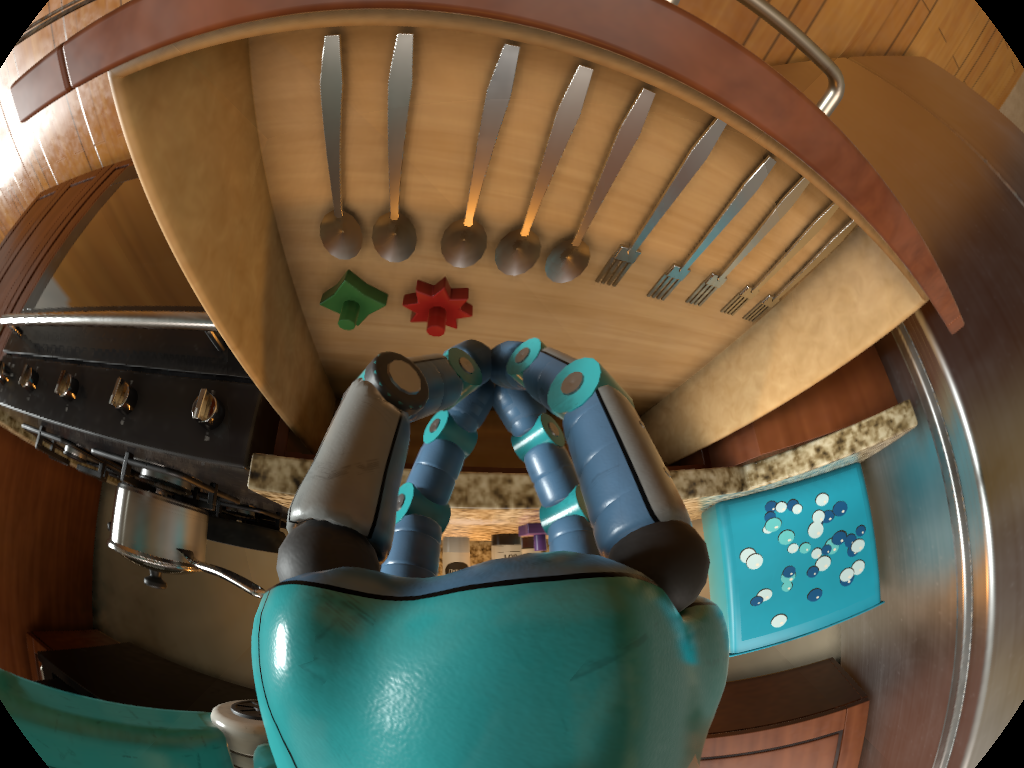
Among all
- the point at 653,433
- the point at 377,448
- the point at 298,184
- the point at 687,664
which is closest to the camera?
the point at 687,664

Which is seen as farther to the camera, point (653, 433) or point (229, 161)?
point (653, 433)

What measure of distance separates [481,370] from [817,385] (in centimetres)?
53.0

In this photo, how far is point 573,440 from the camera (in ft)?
0.224

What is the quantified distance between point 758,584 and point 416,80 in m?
0.710

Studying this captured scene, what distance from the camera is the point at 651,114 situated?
18.1cm

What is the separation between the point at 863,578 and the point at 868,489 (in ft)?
0.652

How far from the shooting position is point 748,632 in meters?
0.383

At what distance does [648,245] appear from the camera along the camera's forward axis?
0.290 metres

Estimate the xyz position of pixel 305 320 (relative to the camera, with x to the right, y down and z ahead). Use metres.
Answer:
(-0.232, -0.071, 0.358)

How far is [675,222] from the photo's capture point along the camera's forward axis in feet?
0.869

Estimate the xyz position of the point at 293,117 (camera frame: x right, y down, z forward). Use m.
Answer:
(-0.145, -0.177, 0.164)

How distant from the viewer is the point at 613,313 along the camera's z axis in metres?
0.378

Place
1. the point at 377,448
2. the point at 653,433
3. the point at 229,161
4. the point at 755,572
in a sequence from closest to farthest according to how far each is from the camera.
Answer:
the point at 377,448, the point at 229,161, the point at 755,572, the point at 653,433

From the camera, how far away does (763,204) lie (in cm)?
23.5

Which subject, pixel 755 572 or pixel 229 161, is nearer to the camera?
pixel 229 161

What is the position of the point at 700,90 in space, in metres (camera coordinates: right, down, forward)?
(0.047, -0.074, 0.061)

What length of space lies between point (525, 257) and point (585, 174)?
0.304 feet

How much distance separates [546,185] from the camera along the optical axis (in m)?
0.231

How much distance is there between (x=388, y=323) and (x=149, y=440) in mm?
337

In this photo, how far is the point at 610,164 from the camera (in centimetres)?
21.4

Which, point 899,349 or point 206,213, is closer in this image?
point 206,213

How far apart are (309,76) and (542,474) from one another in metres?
0.258
